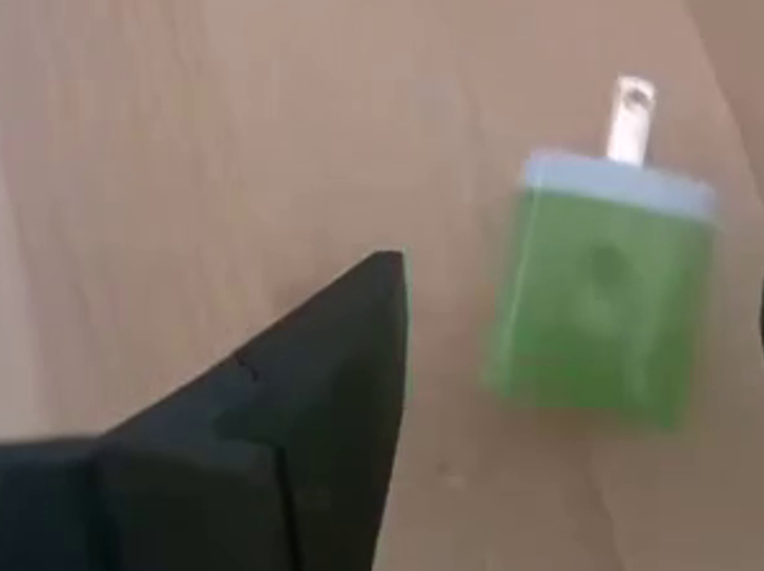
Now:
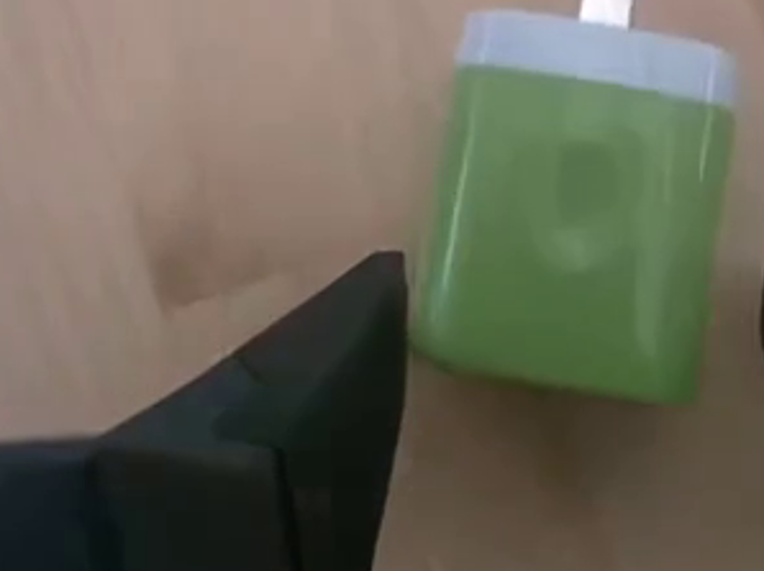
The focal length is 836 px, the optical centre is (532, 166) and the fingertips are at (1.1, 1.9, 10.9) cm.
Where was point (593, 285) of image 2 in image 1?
[612, 347]
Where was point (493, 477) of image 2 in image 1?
[530, 488]
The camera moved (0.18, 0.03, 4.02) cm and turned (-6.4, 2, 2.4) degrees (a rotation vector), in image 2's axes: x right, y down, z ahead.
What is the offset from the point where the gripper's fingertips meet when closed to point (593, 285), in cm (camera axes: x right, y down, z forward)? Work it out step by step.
Match in image 1: (612, 347)
Lens distortion: small
Corrected for the turn = (612, 347) rotated by (6.4, -2, -2.4) degrees = (587, 248)
Shift in y = 248 - 285 = -37 px
Pixels from centre = 248 - 166 = 82 px
Depth = (focal length * move down - pixels from centre * move ahead) / shift = (836 * 0.03 - 82 * 4.02) / (-37) = (25.08 - 329.64) / (-37) = -304.56 / (-37) = 8.2 cm
Right of the camera = (x - centre x) * depth / focal length = (593 - 532) * 8.2 / 836 = 0.6 cm
Down from the camera = (y - centre y) * depth / focal length = (285 - 166) * 8.2 / 836 = 1.2 cm
From the fingertips = (right, down, depth) - fingertips = (0.6, 1.2, 8.2) - (1.1, 1.9, 10.9) = (-0.5, -0.7, -2.7) cm
Would closing now pinch that exact spot? maybe
